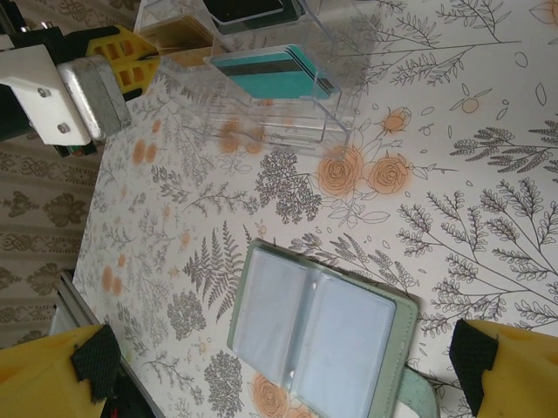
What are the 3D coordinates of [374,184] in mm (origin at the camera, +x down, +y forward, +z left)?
(-18, 244, -67)

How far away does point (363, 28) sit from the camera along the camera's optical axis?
0.881 feet

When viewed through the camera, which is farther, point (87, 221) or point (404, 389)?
point (87, 221)

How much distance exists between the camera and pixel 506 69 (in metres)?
0.197

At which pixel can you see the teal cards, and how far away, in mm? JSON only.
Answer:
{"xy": [275, 74], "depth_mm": 245}

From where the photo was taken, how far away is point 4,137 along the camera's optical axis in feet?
0.743

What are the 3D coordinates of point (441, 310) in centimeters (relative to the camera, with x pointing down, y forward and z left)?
(6.1, 20.4, -9.6)

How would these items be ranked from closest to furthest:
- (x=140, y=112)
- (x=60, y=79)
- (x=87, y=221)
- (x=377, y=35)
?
(x=60, y=79), (x=377, y=35), (x=140, y=112), (x=87, y=221)

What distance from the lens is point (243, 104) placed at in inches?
14.05

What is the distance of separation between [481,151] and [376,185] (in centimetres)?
6.9

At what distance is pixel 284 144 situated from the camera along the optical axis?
0.309 m

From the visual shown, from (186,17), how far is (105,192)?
405 mm

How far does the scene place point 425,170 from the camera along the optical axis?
0.725 ft

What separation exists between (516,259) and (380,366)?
0.104 m

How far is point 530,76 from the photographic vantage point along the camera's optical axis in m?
0.189

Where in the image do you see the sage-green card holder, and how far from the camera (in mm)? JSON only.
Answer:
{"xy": [323, 335], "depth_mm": 248}

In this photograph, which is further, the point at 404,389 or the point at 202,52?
the point at 202,52

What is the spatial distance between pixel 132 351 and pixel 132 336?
0.019m

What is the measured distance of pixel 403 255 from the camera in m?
0.224
